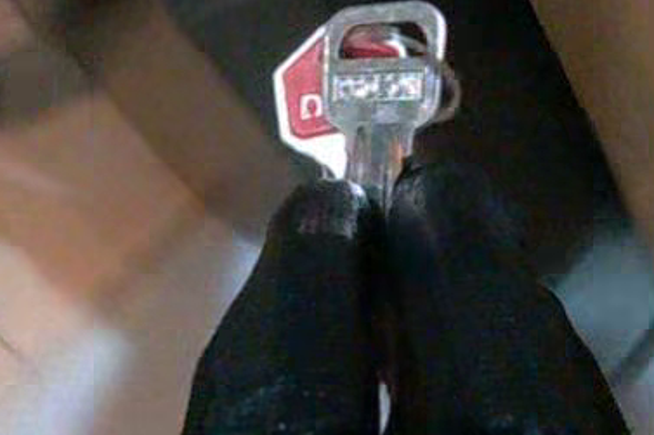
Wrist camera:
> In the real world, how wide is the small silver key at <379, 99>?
1.7 cm
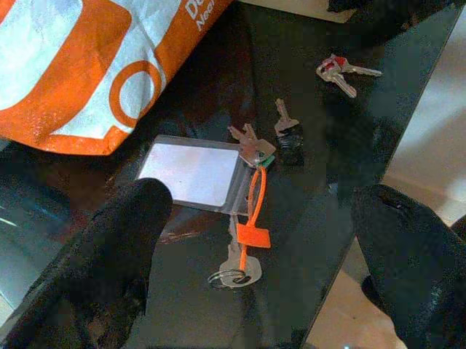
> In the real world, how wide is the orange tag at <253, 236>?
1.4 cm
